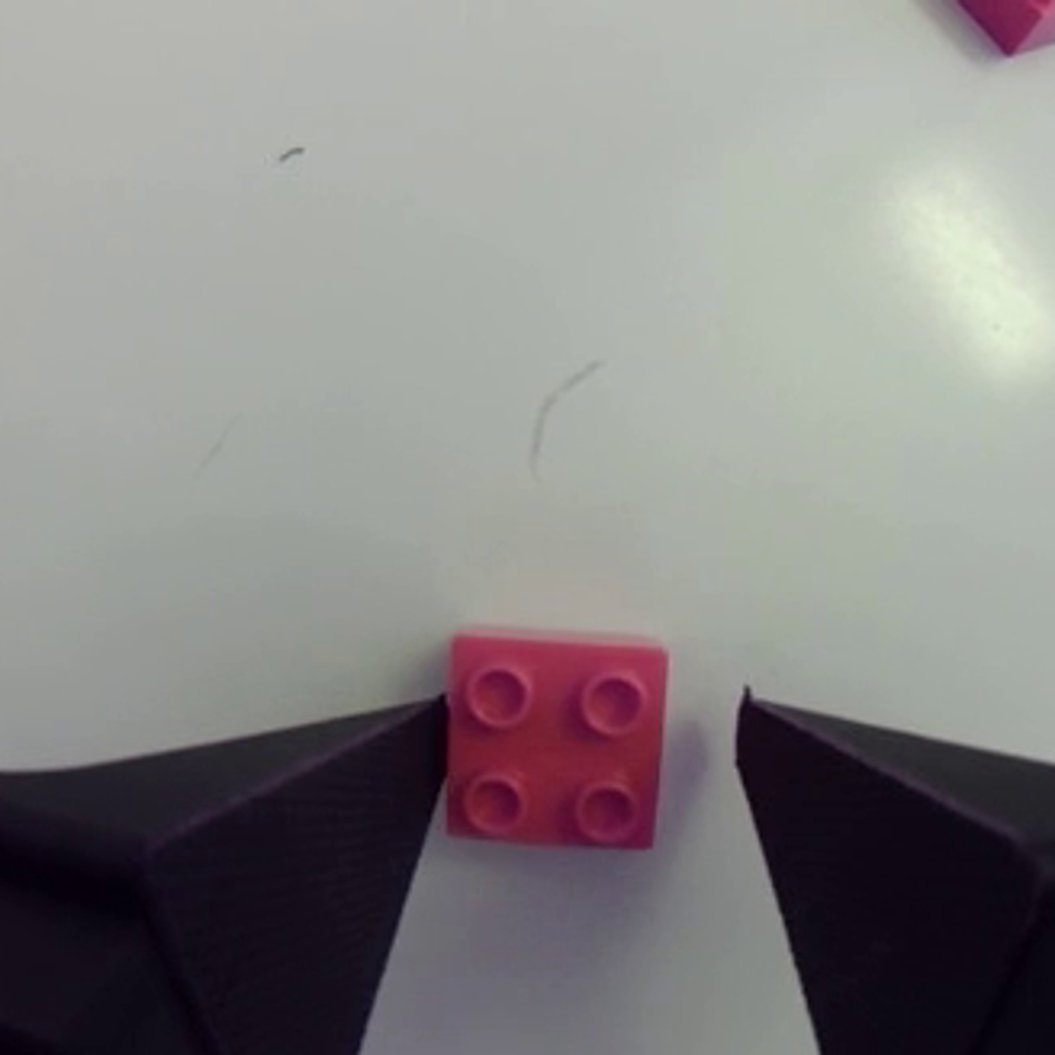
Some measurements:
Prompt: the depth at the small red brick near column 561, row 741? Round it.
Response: Approx. 4 inches

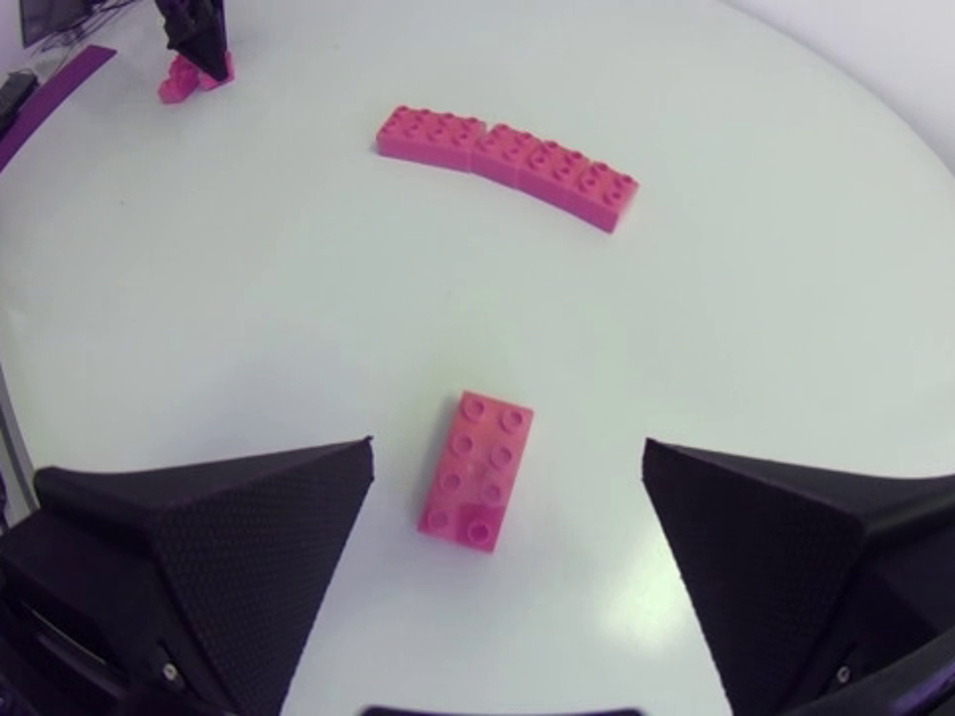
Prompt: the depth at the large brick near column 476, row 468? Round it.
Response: Approx. 7 inches

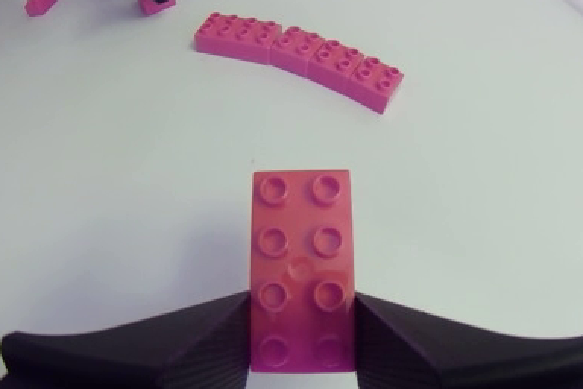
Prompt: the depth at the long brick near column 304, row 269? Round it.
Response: Approx. 4 inches

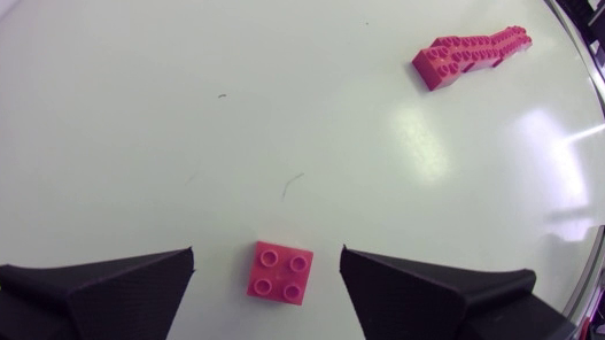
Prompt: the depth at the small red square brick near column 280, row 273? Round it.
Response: Approx. 5 inches

